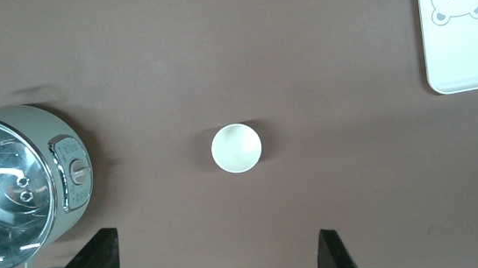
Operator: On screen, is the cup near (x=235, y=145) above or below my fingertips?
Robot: above
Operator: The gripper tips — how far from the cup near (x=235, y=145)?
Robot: 407 mm
